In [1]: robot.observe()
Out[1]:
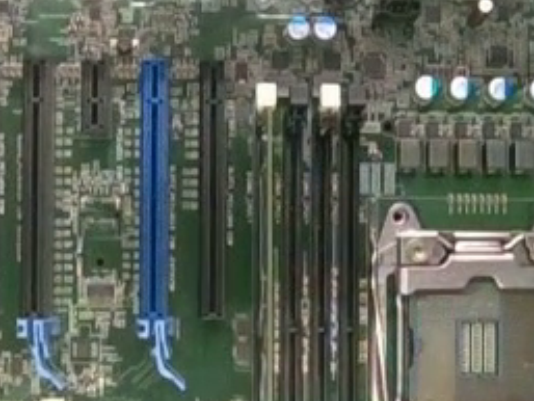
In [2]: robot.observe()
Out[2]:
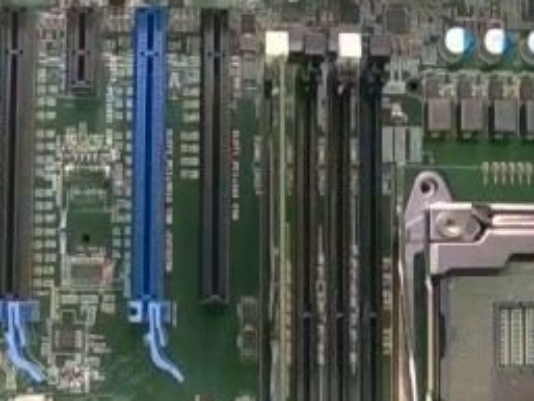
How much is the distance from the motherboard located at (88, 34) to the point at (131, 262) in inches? 2.8 inches
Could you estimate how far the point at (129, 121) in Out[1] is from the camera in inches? Its depth is about 11.6 inches.
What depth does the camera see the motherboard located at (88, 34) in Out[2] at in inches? The camera is 10.0 inches from the motherboard located at (88, 34) in Out[2].
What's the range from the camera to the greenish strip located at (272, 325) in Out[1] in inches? Depth: 11.4 inches.
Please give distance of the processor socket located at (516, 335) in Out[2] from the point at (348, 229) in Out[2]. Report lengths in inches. Estimated: 2.4 inches.
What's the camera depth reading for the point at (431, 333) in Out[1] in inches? 11.4 inches or so.
